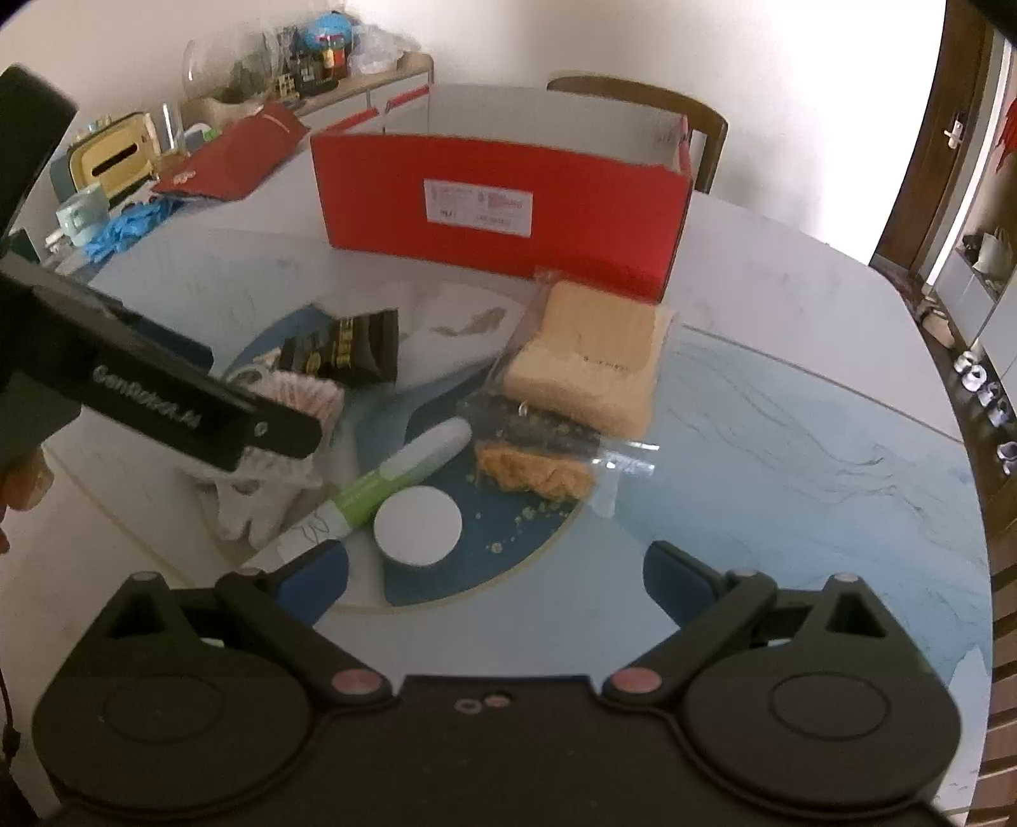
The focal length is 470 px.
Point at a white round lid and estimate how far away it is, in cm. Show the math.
Position in the image: (418, 523)
Edge pixels: (374, 526), (461, 526)
Size in pixels = 461 - 374 = 87 px
Physical size ~ 3.9 cm
Distance from the camera = focal length * physical size / size in pixels = 470 * 3.9 / 87 = 21.1 cm
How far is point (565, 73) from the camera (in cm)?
92.1
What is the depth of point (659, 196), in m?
0.251
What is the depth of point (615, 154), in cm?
41.2
